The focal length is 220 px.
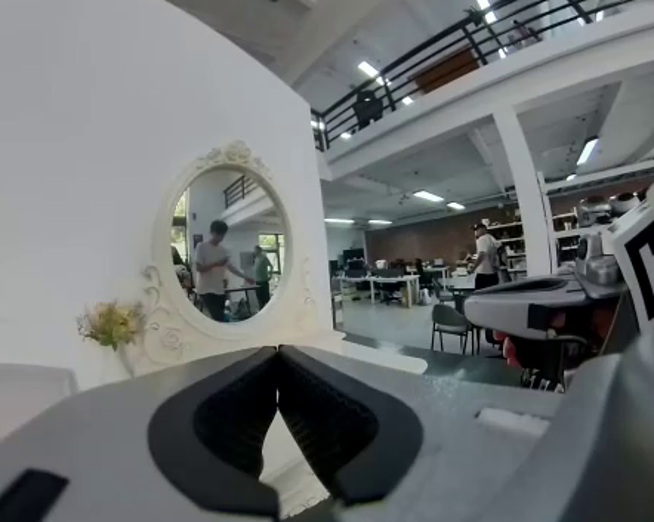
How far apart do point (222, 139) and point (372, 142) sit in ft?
8.906

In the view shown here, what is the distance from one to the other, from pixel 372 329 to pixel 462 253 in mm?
4072

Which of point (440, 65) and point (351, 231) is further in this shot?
point (351, 231)

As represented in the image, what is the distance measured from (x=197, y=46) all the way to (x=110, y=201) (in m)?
0.803

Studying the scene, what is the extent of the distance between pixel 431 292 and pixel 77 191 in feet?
23.263

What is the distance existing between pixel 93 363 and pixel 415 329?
4.503 m

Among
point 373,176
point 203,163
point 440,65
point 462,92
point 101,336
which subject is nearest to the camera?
point 101,336

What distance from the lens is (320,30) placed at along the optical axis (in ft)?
10.300

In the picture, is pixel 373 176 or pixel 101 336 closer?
pixel 101 336

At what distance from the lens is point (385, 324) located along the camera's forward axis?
15.034 ft

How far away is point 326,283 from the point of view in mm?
1043

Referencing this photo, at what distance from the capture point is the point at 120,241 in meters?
0.463

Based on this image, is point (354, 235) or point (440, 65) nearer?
point (440, 65)

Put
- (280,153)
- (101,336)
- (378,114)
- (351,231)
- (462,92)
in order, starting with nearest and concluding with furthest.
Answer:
(101,336), (280,153), (462,92), (378,114), (351,231)

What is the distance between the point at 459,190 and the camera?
5458 millimetres

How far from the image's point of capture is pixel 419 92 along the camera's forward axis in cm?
263.2

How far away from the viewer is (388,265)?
645.3cm

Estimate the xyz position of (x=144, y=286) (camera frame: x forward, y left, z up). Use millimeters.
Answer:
(506, 513, -88)

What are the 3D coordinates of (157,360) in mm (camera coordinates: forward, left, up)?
(514, 474, -310)

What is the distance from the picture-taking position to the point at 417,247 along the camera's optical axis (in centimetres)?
682.6

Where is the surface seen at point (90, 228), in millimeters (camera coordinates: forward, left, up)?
(399, 642, 71)

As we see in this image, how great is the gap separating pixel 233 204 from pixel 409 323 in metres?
4.510

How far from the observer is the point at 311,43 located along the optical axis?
3350 millimetres
